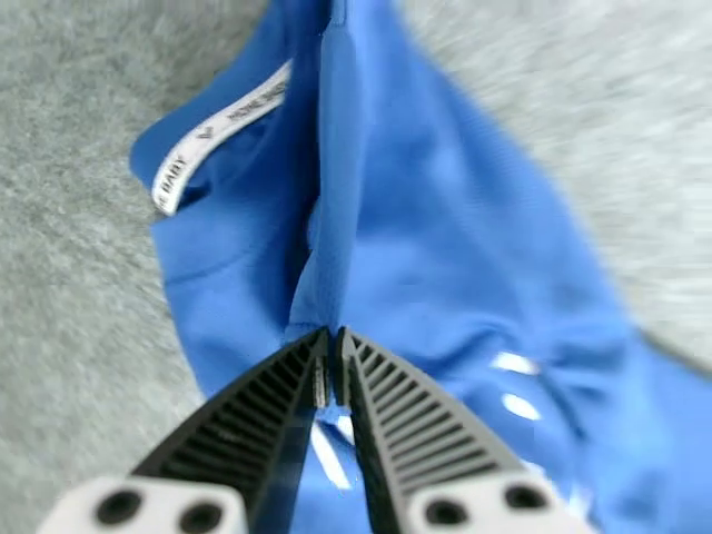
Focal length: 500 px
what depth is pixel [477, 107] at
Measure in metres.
0.192 m
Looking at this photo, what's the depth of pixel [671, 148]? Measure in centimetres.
20.2 cm
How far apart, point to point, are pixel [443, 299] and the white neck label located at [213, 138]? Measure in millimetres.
103 mm
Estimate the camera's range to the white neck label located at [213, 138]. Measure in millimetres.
176 mm
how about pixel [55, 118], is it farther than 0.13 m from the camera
yes
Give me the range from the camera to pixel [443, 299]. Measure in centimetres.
19.4 cm
